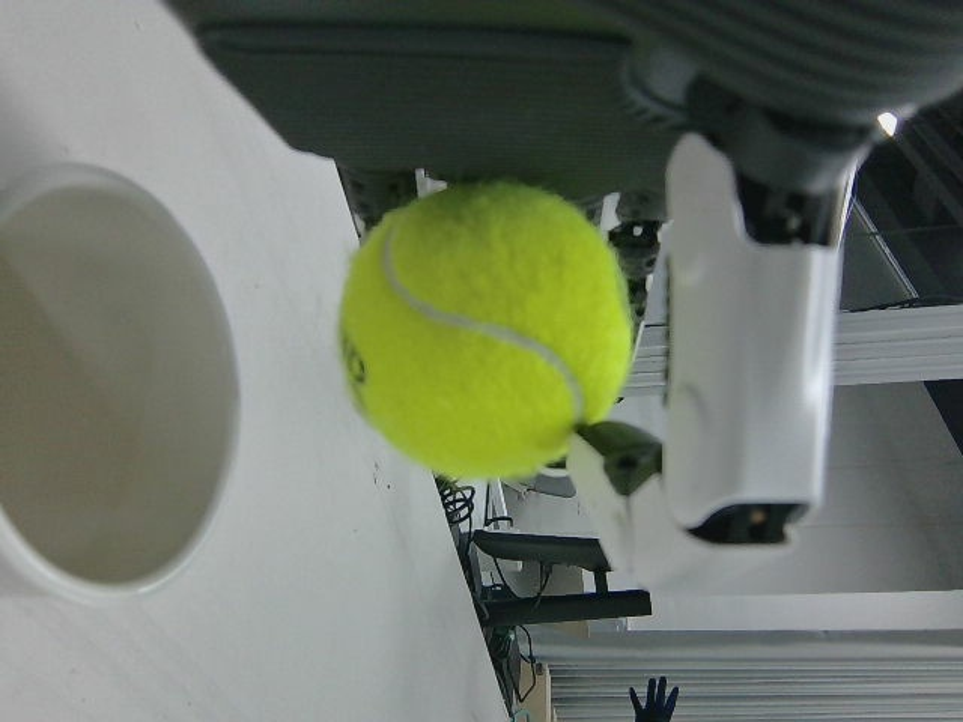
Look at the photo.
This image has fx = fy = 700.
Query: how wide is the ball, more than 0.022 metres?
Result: yes
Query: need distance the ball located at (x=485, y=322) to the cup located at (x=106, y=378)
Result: 0.149 metres
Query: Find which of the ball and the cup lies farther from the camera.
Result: the cup
